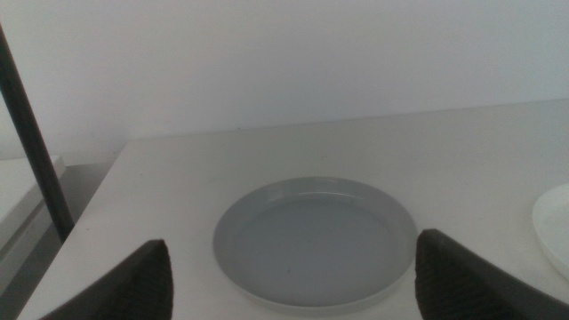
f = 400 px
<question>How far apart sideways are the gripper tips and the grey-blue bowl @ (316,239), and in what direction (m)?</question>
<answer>Roughly 0.027 m to the right for the grey-blue bowl @ (316,239).</answer>
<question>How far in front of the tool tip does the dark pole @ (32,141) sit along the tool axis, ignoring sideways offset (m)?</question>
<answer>0.279 m along the approach axis.</answer>
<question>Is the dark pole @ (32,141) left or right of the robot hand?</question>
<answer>Pretty sure it's left.</answer>
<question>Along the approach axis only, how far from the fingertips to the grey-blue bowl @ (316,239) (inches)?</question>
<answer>Around 9.1 in to go.</answer>
